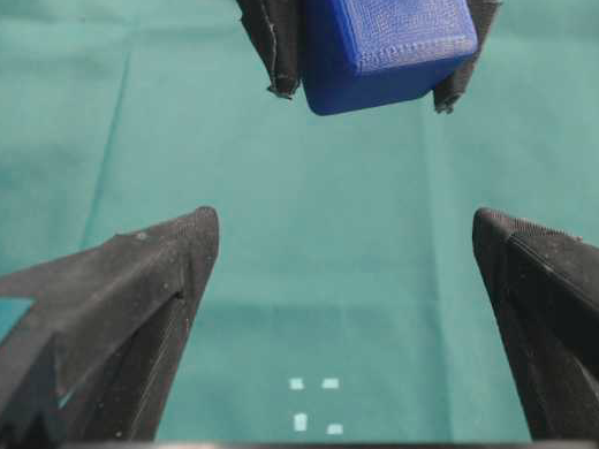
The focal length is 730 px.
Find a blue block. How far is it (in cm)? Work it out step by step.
Location: (387, 17)
Endpoints: (305, 18), (471, 18)
Span in the image = 471 - 305 = 166 px
Real span: about 3.7 cm
Distance = focal length * real span / span in the image = 730 * 3.7 / 166 = 16.3 cm
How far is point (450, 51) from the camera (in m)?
0.160
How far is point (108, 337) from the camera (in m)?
0.108
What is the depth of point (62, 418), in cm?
9.7
